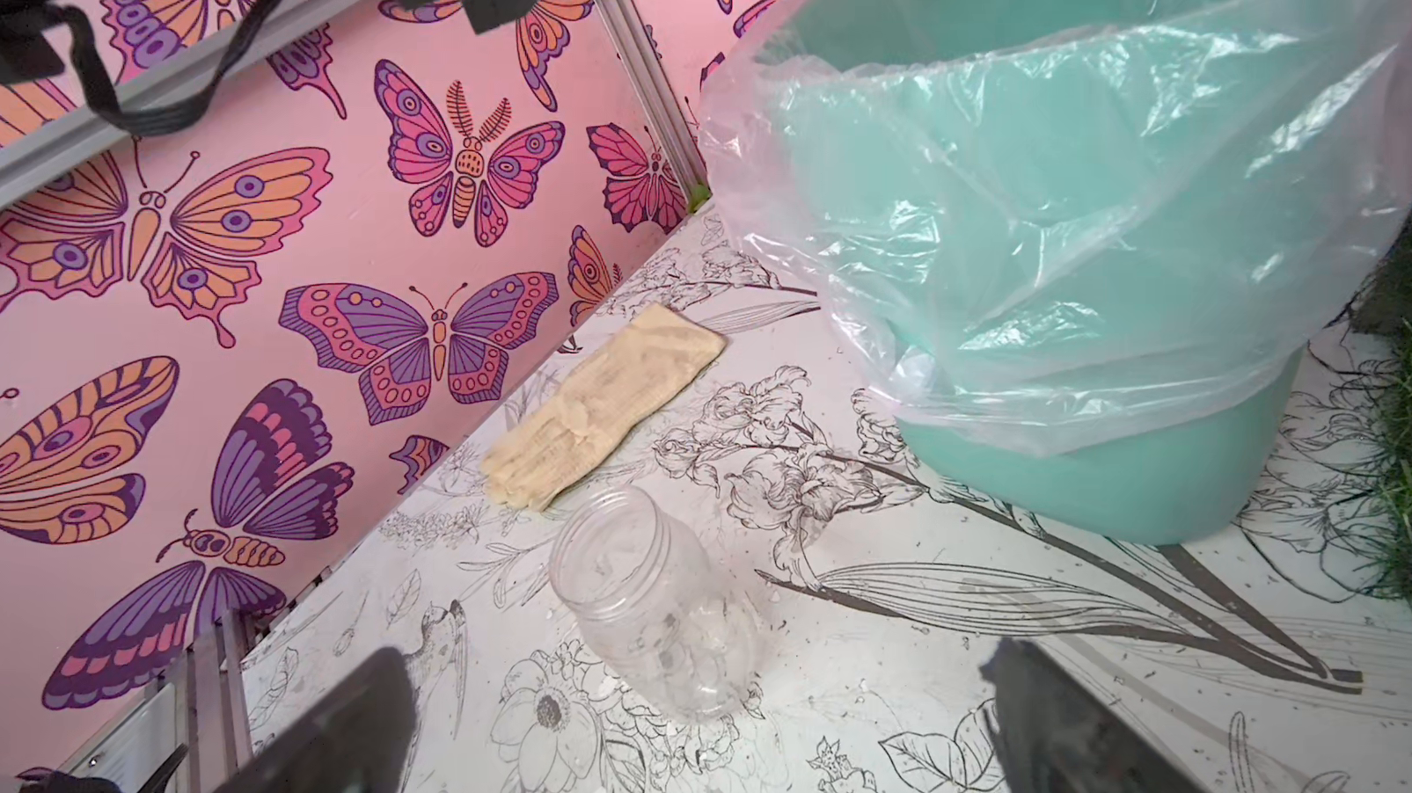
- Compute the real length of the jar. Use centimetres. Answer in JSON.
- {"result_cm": 14.2}
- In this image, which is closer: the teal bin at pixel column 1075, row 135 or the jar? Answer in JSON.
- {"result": "teal bin"}
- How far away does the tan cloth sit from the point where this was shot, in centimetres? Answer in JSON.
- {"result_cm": 59.6}
